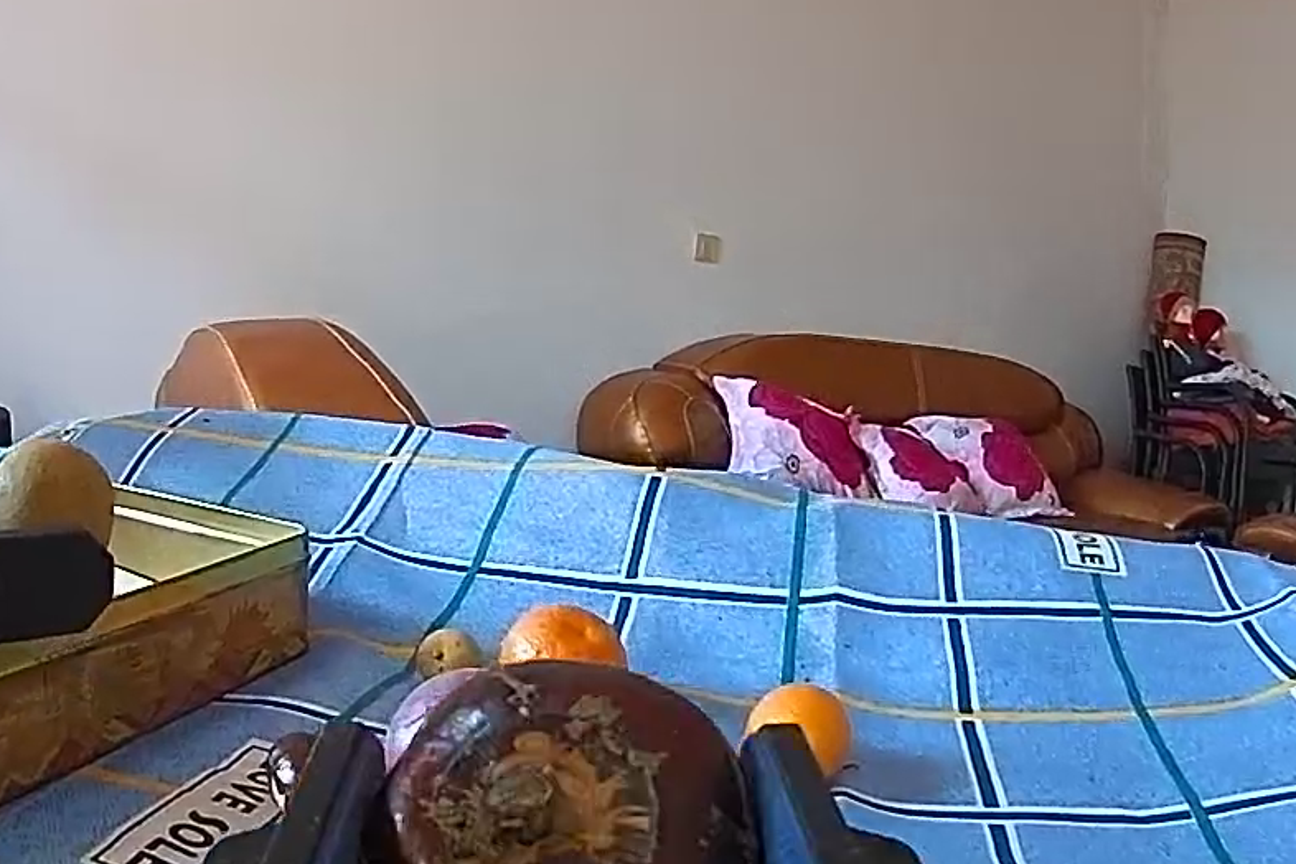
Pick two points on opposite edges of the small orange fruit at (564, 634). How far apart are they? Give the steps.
Real size ≈ 4.1 cm
Endpoints: (507, 633), (617, 636)
Size in pixels = sqrt((617 - 507)^2 + (636 - 633)^2) = 110 px
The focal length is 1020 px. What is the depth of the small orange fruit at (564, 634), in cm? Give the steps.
Distance from the camera = focal length * real size / size in pixels = 1020 * 4.1 / 110 = 38.0 cm
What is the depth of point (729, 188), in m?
3.075
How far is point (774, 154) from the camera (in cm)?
311.2
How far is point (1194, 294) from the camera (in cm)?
380.9
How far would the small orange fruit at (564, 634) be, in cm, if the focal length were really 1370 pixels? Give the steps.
Distance from the camera = focal length * real size / size in pixels = 1370 * 4.1 / 110 = 51.1 cm
